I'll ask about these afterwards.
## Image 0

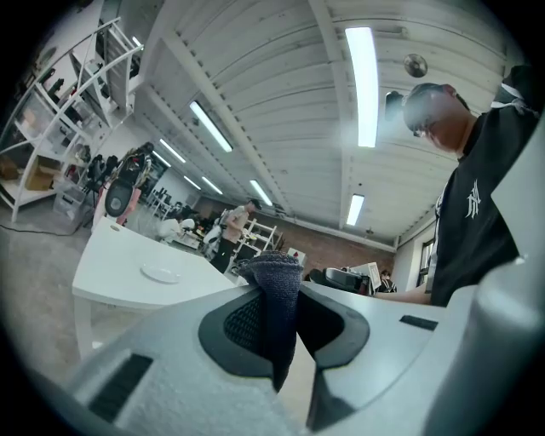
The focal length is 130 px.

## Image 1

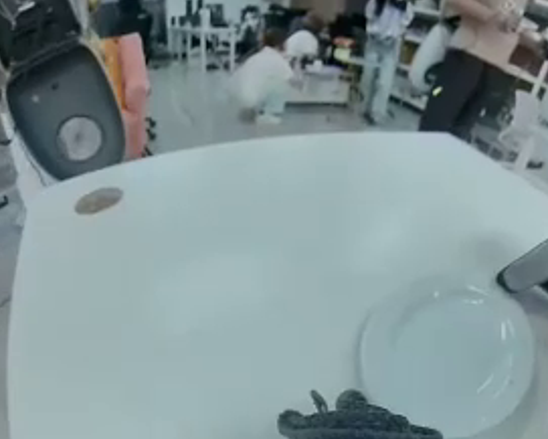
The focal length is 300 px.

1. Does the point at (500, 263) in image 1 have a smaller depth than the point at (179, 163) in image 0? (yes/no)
yes
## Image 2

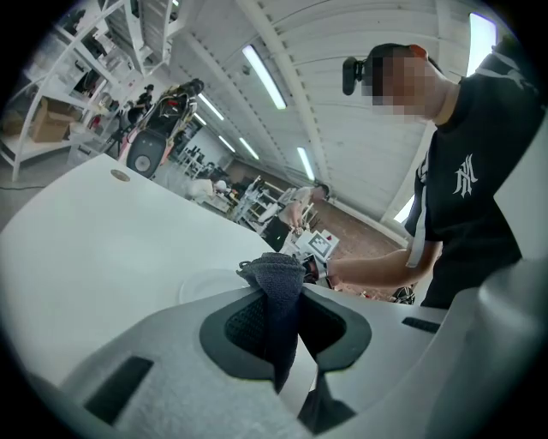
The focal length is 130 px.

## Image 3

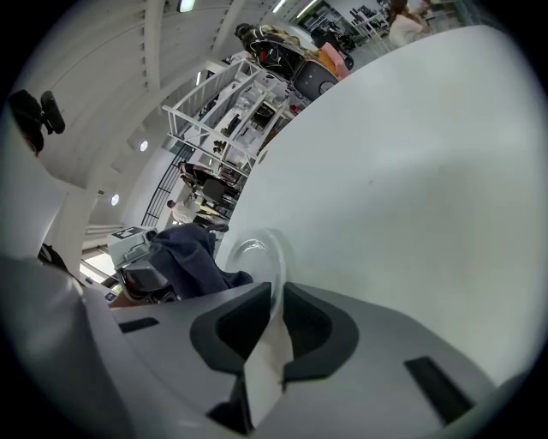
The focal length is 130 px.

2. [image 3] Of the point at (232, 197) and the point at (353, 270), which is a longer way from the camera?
the point at (232, 197)
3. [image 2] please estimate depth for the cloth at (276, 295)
0.08 metres
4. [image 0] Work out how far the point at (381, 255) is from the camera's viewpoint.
3.42 metres
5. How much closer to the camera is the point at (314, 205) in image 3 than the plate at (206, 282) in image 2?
0.05 metres
